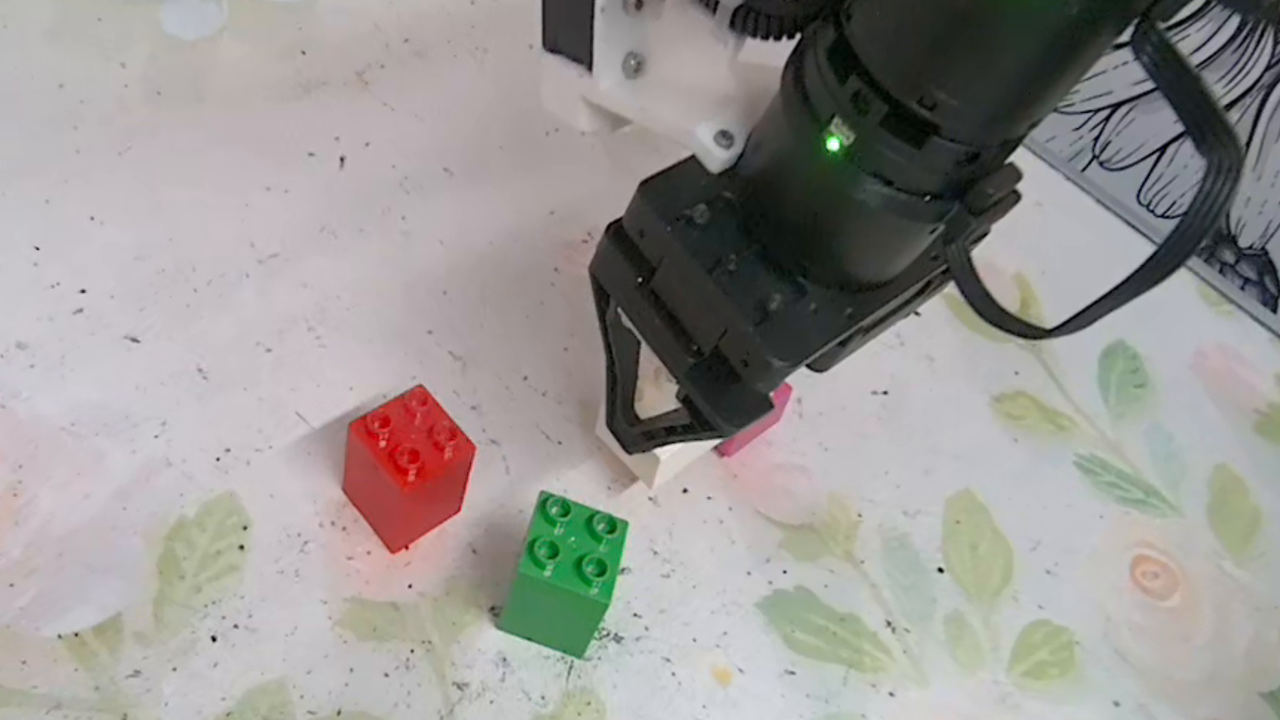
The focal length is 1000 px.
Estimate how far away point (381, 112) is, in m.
0.484
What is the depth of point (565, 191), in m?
0.475
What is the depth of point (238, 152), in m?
0.451
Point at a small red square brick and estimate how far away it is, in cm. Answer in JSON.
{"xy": [406, 464], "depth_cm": 32.4}
